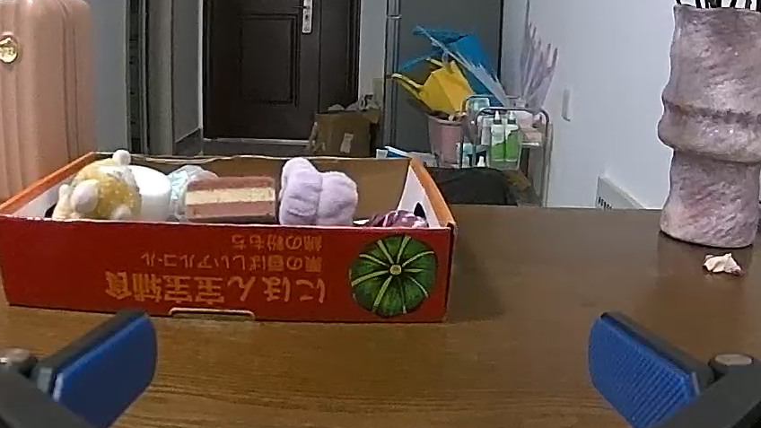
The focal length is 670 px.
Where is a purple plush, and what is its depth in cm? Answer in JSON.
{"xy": [310, 198], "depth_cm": 47.0}
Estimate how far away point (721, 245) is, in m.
0.608
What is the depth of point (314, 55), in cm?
492.7
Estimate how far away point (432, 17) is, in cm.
313.7
